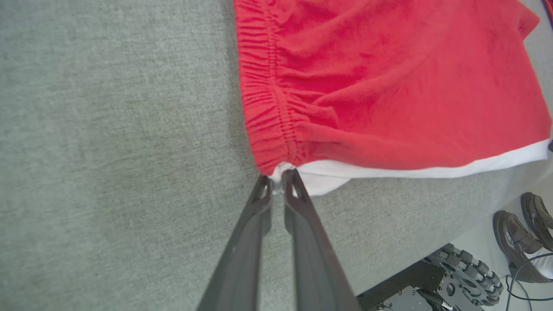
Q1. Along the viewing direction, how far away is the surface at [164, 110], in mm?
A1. 93 millimeters

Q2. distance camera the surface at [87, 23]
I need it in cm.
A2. 8.7 centimeters

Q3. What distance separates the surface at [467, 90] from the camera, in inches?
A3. 5.9 inches

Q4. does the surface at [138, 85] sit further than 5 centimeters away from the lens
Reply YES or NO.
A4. YES

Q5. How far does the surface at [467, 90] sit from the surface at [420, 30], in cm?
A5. 6.1 centimeters

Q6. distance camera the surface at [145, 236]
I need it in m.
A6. 0.088 meters

